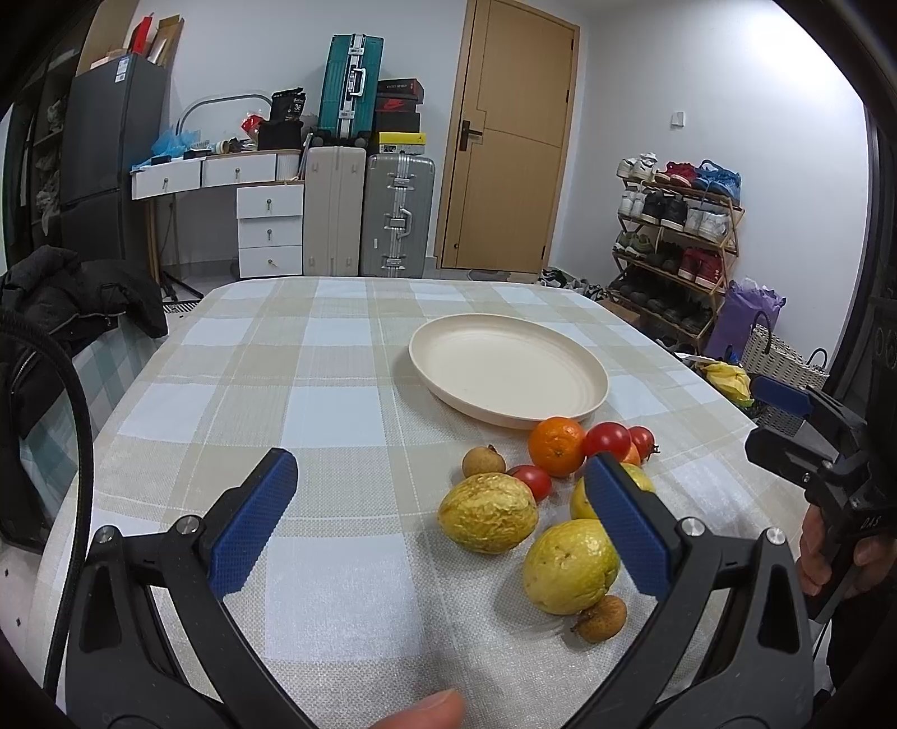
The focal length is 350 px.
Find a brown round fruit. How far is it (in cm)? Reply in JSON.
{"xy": [481, 459], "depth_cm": 24.5}
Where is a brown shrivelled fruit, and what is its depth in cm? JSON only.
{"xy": [602, 621], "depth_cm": 13.0}
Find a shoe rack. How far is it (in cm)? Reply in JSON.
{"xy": [727, 249], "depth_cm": 127.2}
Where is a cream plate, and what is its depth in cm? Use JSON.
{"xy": [503, 370], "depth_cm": 41.1}
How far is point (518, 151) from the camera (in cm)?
248.9
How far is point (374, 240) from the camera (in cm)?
207.6
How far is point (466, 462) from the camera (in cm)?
25.2
